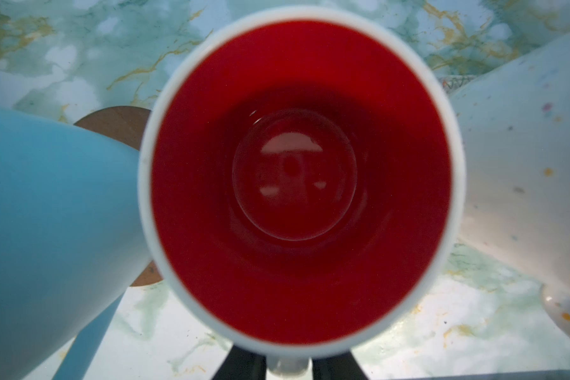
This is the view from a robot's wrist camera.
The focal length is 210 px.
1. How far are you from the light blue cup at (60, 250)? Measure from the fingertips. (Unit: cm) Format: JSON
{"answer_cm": 7.8}
